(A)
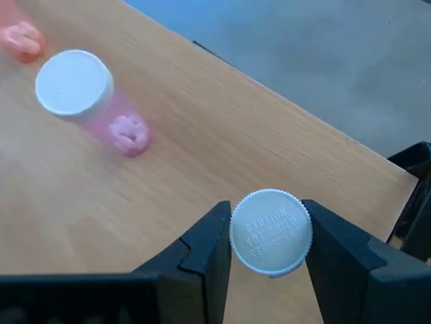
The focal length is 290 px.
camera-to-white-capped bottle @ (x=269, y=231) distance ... 3.6 inches
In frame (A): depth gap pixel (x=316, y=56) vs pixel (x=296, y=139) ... 42.9 inches
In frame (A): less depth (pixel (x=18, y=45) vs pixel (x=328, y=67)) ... pixel (x=18, y=45)
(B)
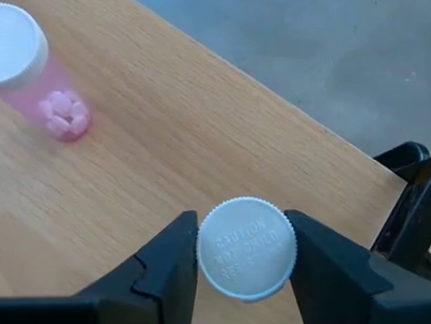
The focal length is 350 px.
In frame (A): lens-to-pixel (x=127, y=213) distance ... 6.3 inches
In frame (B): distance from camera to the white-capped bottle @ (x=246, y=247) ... 3.6 inches
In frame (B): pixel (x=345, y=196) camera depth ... 6.4 inches
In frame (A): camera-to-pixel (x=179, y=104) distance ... 6.8 inches
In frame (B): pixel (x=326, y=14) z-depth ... 52.6 inches
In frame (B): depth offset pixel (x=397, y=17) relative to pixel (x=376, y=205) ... 47.0 inches
